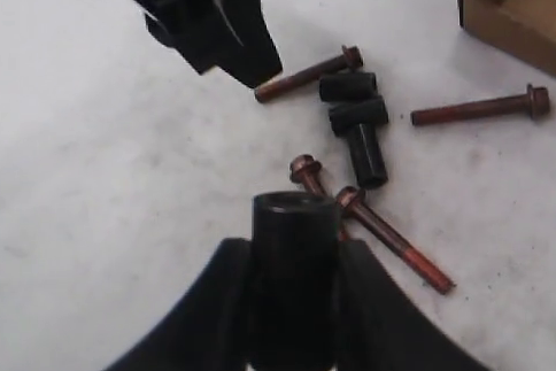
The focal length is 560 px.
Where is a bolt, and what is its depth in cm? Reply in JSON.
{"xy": [349, 198], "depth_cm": 31.0}
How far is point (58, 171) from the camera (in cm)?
39.4
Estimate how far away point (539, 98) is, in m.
0.308
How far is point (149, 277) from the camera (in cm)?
33.9
